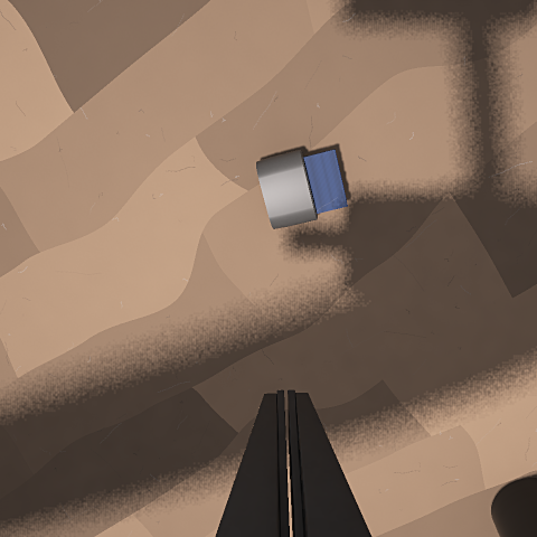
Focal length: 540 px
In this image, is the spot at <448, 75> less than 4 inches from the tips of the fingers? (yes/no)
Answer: no
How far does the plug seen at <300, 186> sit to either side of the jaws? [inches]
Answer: The left/right gap between the gripper fingers and the plug seen at <300, 186> measures 0.4 inches to the right.
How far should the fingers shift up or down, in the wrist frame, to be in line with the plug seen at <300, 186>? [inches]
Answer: The up/down move of the end effector in its own frame that lines it up with the plug seen at <300, 186> is 0.4 inches up.
